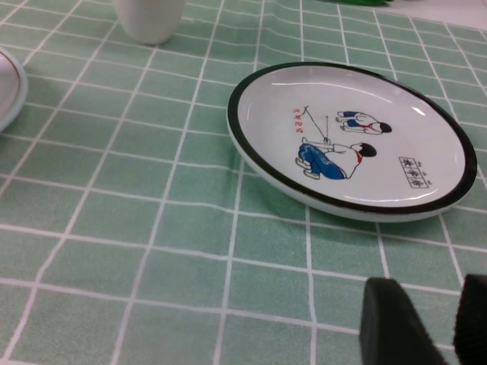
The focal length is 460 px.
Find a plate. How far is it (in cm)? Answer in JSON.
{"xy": [343, 136], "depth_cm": 37.4}
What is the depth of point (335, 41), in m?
0.516
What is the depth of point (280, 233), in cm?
29.1
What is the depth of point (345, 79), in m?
0.423
